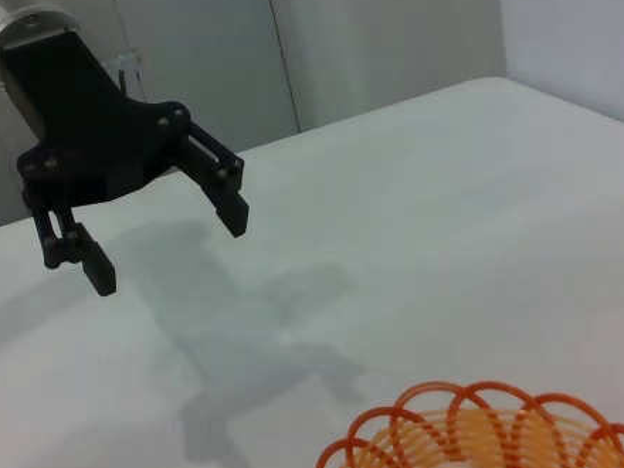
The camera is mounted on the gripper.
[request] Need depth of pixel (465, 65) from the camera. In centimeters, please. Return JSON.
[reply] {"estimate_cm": 108.1}
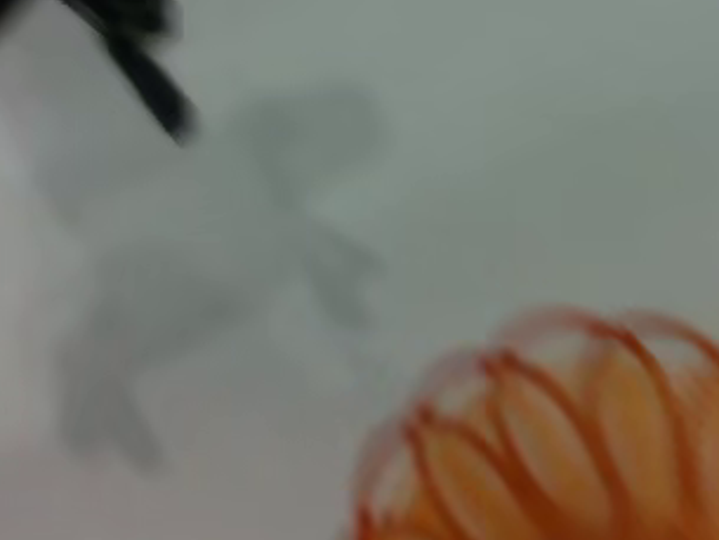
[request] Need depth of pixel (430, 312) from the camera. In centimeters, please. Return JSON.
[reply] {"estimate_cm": 46.2}
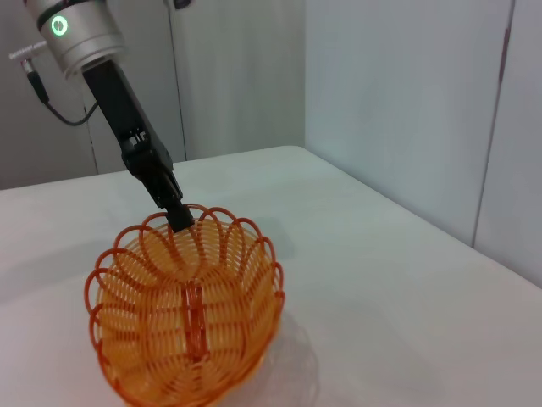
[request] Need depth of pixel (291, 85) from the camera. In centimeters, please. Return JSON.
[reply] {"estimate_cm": 100.1}
